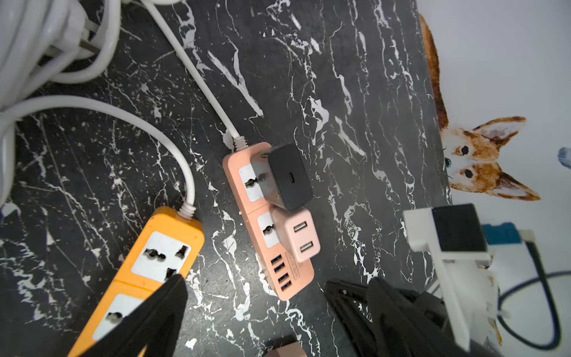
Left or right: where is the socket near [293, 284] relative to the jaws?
right

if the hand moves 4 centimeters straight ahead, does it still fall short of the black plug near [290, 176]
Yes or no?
yes

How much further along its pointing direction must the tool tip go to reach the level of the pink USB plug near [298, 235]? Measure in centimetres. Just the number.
6.6

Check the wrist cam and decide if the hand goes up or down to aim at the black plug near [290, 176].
up

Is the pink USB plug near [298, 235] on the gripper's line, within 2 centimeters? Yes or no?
no

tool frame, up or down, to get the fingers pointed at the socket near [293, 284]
down

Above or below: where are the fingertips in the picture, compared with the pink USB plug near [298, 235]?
below

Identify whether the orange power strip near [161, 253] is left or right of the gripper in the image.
left

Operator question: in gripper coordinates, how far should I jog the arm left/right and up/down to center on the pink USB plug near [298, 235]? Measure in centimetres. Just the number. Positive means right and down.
(1.5, 2.9)

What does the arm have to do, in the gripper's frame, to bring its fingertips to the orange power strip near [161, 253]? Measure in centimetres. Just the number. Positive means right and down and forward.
(-9.7, 3.9, 5.6)

